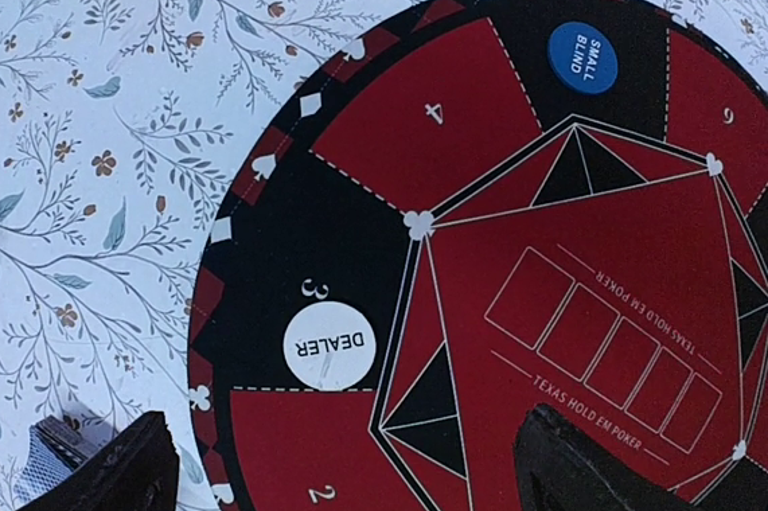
[request] Along the gripper's forward direction, how far do the fingertips have left to the floral cloth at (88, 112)?
a) 98 mm
b) 389 mm
c) 49 mm
d) 195 mm
[reply] d
[request] Relative to the claw's center line in the wrist camera, how far up or down is the floral cloth?
a) up: 30 mm
b) down: 30 mm
[reply] a
[request] How far do the fingertips need to slide left or right to match up with the floral cloth?
a) right: 159 mm
b) left: 159 mm
[reply] b
